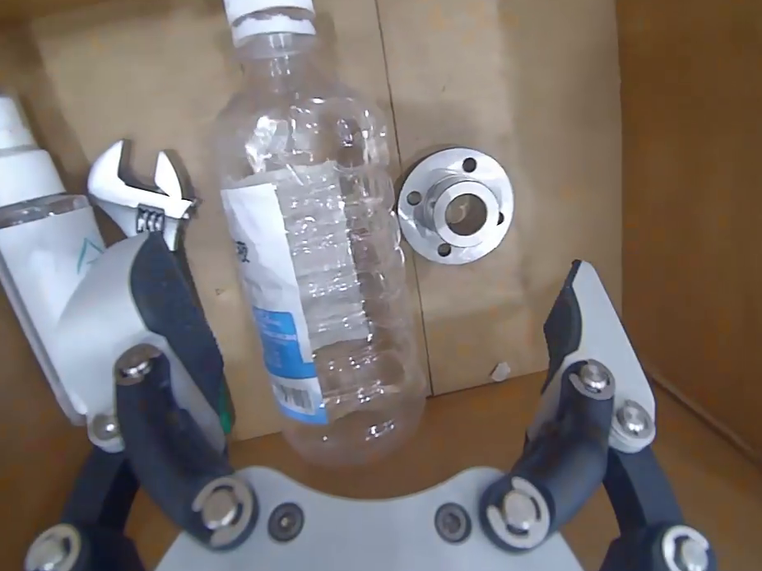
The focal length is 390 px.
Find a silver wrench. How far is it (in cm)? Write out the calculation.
Position in the image: (137, 206)
Opposite edges: (106, 150), (179, 229)
Apparent size = √((179 − 106)² + (229 − 150)²) = 108 px
Actual size ≈ 4.5 cm
Depth = focal length × actual size ÷ apparent size = 390 × 4.5 ÷ 108 = 16.2 cm
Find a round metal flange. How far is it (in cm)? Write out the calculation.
Position in the image: (456, 200)
Opposite edges: (442, 151), (470, 261)
Apparent size = √((470 − 442)² + (261 − 151)²) = 114 px
Actual size ≈ 5.5 cm
Depth = focal length × actual size ÷ apparent size = 390 × 5.5 ÷ 114 = 18.8 cm
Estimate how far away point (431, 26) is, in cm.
16.6
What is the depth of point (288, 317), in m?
0.140
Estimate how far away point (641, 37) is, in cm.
16.8
